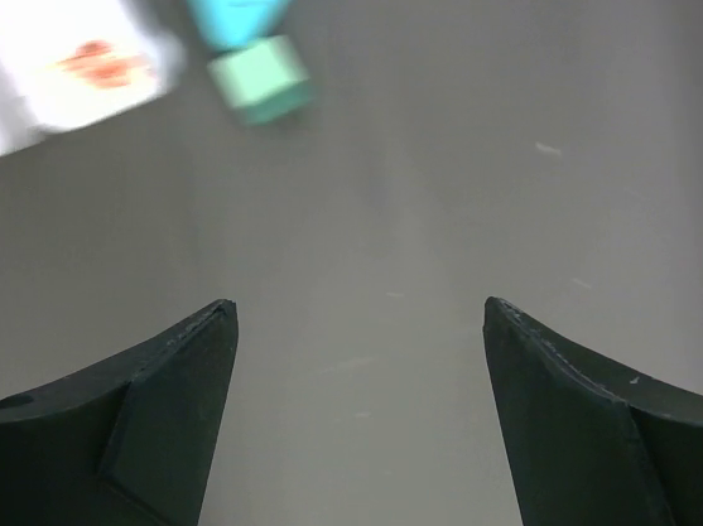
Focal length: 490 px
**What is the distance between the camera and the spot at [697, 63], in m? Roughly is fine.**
Maybe 0.36 meters.

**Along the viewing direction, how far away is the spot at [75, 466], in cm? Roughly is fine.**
7 centimeters from the camera.

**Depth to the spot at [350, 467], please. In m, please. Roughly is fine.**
0.38 meters.

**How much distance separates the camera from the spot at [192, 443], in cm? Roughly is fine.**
The depth is 11 centimeters.

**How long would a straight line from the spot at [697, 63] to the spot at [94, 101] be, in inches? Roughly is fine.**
My estimate is 16 inches.

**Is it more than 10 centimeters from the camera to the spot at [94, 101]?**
yes

